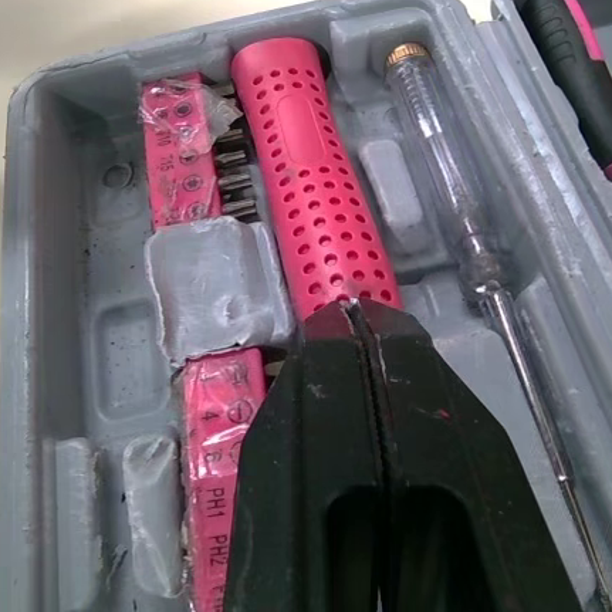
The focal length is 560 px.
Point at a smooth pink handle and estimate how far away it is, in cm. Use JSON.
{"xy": [332, 250], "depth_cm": 11.4}
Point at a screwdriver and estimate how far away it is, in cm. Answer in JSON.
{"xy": [411, 75], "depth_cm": 13.2}
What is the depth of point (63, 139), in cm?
14.3
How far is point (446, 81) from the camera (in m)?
0.127
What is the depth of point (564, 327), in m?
0.100
